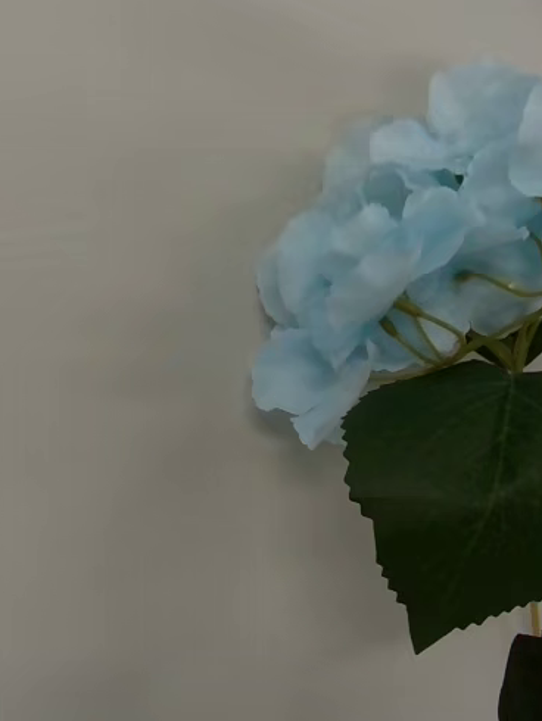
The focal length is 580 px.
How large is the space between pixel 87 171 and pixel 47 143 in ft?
0.052

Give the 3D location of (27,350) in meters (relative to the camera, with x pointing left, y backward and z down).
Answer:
(0.080, -0.186, -0.003)

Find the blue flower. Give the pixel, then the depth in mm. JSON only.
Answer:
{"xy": [407, 252], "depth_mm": 175}

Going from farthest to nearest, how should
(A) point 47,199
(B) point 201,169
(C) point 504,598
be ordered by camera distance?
1. (B) point 201,169
2. (A) point 47,199
3. (C) point 504,598

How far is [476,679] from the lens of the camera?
23.9 cm

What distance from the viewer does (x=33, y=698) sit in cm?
17.7

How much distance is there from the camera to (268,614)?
0.209m

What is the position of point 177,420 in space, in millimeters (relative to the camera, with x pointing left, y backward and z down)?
(33, -203, 21)

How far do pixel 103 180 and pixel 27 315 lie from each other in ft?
0.180

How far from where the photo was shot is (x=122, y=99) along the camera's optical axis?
20.6 centimetres

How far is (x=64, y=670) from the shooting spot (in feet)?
0.595

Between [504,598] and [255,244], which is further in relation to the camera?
[255,244]

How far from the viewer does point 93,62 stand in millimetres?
204

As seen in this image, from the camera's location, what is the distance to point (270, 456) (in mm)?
215

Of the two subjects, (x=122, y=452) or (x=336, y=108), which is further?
(x=336, y=108)

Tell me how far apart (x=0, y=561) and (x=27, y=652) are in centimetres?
3.0

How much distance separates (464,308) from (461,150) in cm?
5.1

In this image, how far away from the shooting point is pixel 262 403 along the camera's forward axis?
20.2 centimetres
